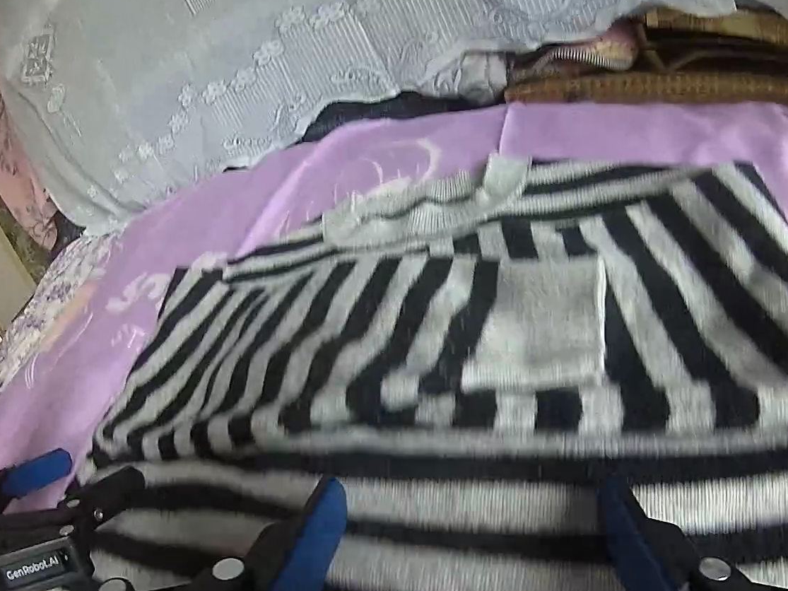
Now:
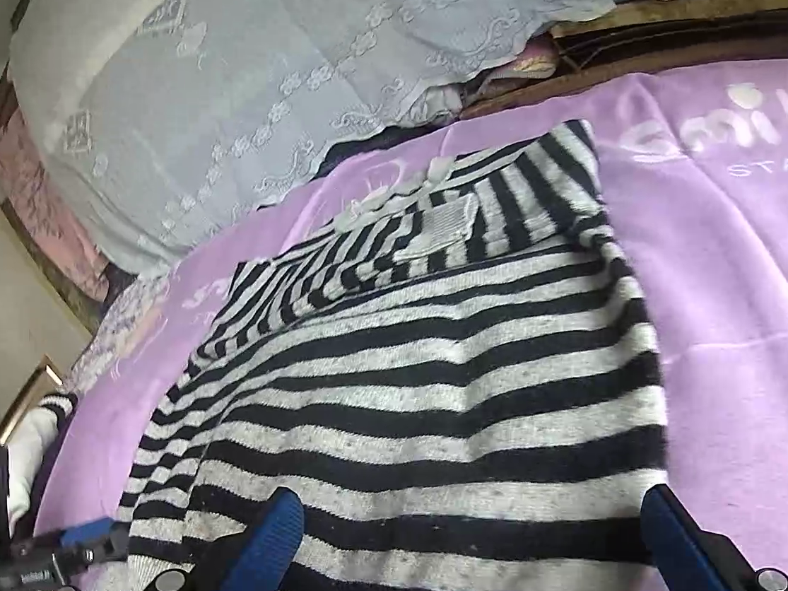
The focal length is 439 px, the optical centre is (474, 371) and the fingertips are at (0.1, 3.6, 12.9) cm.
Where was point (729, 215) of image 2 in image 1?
out of view
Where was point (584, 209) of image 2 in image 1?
out of view
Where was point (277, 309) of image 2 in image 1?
[223, 405]
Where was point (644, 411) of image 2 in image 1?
out of view
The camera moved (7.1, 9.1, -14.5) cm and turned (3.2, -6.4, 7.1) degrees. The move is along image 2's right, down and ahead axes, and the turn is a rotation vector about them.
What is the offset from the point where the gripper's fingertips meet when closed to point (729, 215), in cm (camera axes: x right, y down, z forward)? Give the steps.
Match in image 1: out of view, so can't triangulate
Depth: about 20.6 cm
Right of the camera: about 14.5 cm
Down from the camera: about -8.8 cm
From the fingertips = (right, down, depth) - fingertips = (14.5, -8.8, 20.6) - (0.1, 3.6, 12.9) = (14.4, -12.4, 7.7) cm
Between the fingers? no
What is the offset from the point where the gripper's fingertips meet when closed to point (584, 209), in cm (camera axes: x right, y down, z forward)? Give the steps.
Match in image 1: out of view, so can't triangulate
Depth: about 23.4 cm
Right of the camera: about 6.3 cm
Down from the camera: about -9.3 cm
From the fingertips = (right, down, depth) - fingertips = (6.3, -9.3, 23.4) - (0.1, 3.6, 12.9) = (6.2, -12.9, 10.5) cm
Between the fingers? no
